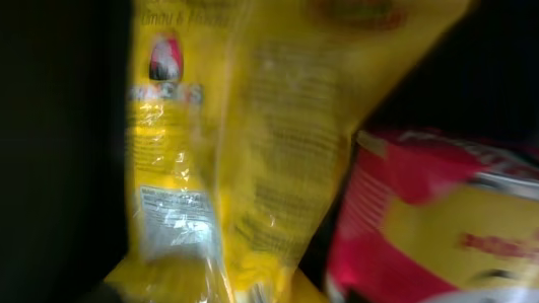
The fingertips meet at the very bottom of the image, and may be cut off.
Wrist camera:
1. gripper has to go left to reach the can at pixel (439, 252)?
no
